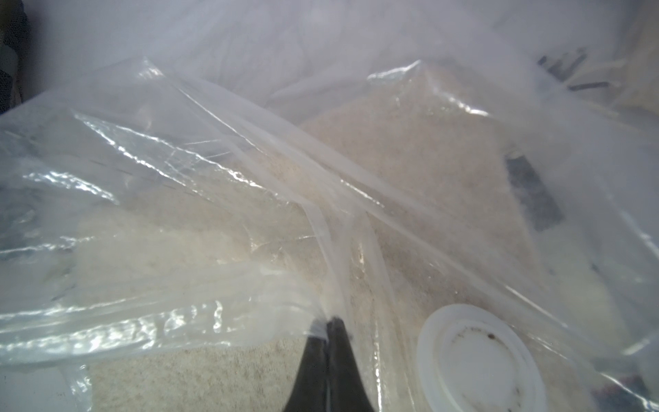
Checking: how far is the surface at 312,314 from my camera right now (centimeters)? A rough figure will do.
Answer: around 17cm
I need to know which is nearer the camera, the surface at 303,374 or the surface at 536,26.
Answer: the surface at 303,374
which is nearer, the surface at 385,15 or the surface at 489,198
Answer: the surface at 489,198
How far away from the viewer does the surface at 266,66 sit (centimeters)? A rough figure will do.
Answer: around 23cm
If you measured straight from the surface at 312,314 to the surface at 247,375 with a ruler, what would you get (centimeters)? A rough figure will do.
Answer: around 6cm
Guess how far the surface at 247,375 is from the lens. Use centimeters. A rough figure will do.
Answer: around 16cm
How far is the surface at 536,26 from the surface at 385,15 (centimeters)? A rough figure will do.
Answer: around 12cm
